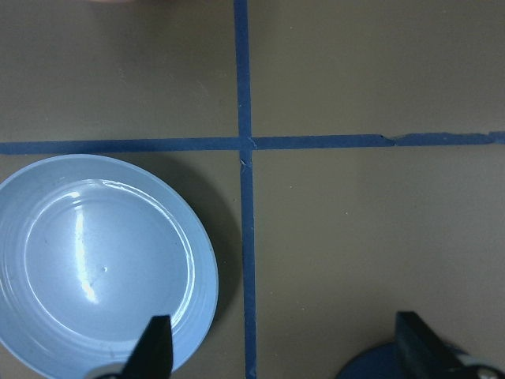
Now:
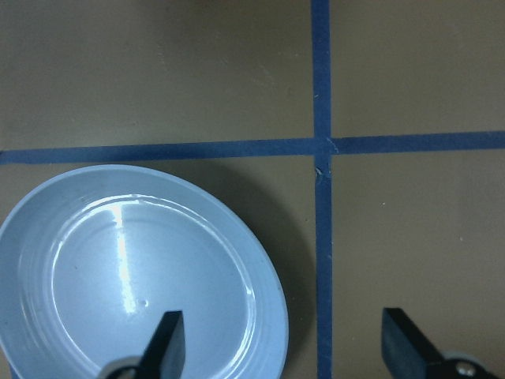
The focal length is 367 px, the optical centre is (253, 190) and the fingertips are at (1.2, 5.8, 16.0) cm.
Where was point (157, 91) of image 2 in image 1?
[117, 98]
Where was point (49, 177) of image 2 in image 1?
[25, 164]
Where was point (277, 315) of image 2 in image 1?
[211, 275]
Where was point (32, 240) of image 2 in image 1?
[9, 218]
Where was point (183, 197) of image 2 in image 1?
[138, 181]
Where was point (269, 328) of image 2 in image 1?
[205, 285]
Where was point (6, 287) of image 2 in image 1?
out of view
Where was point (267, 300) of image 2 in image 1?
[203, 263]
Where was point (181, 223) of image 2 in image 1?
[135, 202]
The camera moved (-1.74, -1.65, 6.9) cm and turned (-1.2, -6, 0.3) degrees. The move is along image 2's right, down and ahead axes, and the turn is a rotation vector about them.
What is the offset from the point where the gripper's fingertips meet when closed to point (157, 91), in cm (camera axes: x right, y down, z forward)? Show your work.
In image 1: (117, 98)
Lens distortion: small
With the camera's turn undone = (117, 98) rotated by (1.2, 6, -0.3) degrees = (158, 94)
Disparity in y = 94 − 91 = 3 px, too small to triangulate
Estimated depth ≈ 22.2 cm
Right of the camera = (x − centre x) × depth / focal length = (157 − 253) × 22.2 / 367 = -5.8 cm
Down from the camera = (y − centre y) × depth / focal length = (91 − 190) × 22.2 / 367 = -6.0 cm
From the fingertips = (right, down, depth) − fingertips = (-5.8, -6.0, 22.2) − (1.2, 5.8, 16.0) = (-7.0, -11.8, 6.2) cm
Between the fingers? no
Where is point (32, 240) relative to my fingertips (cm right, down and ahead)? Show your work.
In image 1: (9, 218)
Lens distortion: small
With the camera's turn undone = (9, 218) rotated by (1.2, 6, -0.3) degrees = (61, 210)
Disparity in y = 210 − 240 = -30 px
Pixels from centre = 210 − 190 = 20 px
Depth = (focal length × move down − pixels from centre × move ahead) / disparity = (367 × (-1.65) − 20 × 6.9) / (-30) = (-605.55 − 138) / (-30) = -743.55 / (-30) = 24.8 cm
Right of the camera = (x − centre x) × depth / focal length = (32 − 253) × 24.8 / 367 = -14.9 cm
Down from the camera = (y − centre y) × depth / focal length = (240 − 190) × 24.8 / 367 = 3.4 cm
From the fingertips = (right, down, depth) − fingertips = (-14.9, 3.4, 24.8) − (1.2, 5.8, 16.0) = (-16.1, -2.4, 8.8) cm
Between the fingers? no
